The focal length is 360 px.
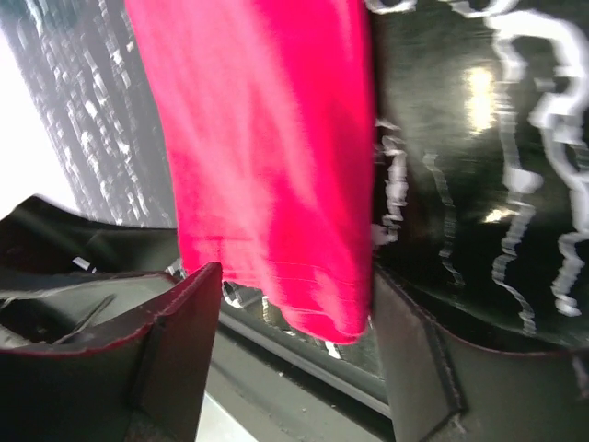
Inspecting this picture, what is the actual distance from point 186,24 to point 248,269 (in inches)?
4.71

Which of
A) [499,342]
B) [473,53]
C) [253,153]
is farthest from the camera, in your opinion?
[253,153]

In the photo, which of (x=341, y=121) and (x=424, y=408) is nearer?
(x=424, y=408)

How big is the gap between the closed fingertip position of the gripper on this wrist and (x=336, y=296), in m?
0.020

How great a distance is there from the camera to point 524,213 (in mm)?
99

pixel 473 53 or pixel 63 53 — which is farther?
pixel 63 53

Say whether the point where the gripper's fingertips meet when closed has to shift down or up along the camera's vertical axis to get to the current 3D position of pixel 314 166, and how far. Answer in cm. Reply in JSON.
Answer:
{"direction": "up", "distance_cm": 4.1}

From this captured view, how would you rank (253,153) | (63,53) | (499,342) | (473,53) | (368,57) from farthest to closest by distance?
(63,53)
(253,153)
(368,57)
(473,53)
(499,342)

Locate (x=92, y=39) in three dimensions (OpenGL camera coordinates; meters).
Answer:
(-0.169, 0.153, -0.293)

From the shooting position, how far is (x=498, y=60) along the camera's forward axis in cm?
9.0

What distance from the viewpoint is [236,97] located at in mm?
153

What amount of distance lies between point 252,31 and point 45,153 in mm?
689

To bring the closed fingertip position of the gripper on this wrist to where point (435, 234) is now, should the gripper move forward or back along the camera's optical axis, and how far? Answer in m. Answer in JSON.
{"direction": "back", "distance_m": 0.027}

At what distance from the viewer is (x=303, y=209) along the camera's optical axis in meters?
0.146

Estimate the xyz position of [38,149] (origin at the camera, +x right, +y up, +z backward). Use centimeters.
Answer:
(-46.9, 13.6, -64.3)

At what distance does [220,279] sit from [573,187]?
0.120m

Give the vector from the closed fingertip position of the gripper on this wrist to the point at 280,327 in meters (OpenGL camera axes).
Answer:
(-0.010, -0.046, -0.083)

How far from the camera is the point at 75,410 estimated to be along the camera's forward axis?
5.7 cm

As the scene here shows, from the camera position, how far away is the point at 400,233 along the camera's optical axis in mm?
133

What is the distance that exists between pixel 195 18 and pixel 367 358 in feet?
0.577

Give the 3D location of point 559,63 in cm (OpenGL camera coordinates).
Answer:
(6.0, 3.7, -8.1)

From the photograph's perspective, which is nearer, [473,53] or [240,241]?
[473,53]

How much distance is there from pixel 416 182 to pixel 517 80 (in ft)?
0.136

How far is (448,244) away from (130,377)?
10.0 centimetres

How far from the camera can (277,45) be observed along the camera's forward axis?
121 mm

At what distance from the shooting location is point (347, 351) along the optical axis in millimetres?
187

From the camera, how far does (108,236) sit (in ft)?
0.802
